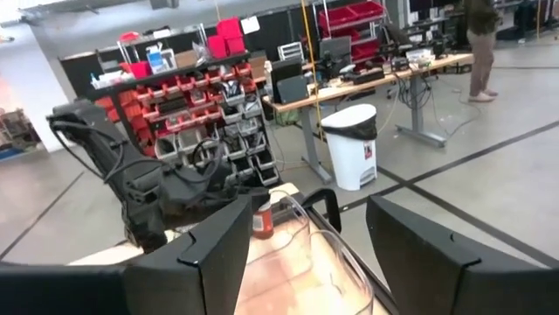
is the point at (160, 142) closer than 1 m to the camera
No
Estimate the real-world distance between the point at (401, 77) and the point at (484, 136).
The point at (401, 77) and the point at (484, 136) sit about 1.07 m from each other.
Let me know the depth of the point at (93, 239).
The point at (93, 239) has a depth from the camera of 2.47 m.
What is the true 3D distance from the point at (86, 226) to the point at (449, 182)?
A string stretched from the point at (86, 226) to the point at (449, 182) would measure 3.28 m.
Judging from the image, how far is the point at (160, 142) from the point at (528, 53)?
A string stretched from the point at (160, 142) to the point at (528, 53) would measure 6.28 m.
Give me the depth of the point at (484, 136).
The distance between the lens and the point at (484, 136) is 2.72 m.
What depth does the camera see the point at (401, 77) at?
By my estimate, the point at (401, 77) is 2.48 m from the camera.
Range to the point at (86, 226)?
In this image, the depth of the point at (86, 226) is roughly 2.72 m.
